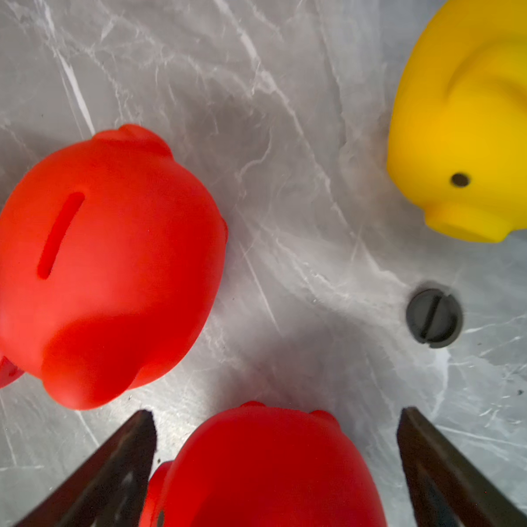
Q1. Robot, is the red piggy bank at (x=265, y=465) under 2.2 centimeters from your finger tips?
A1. no

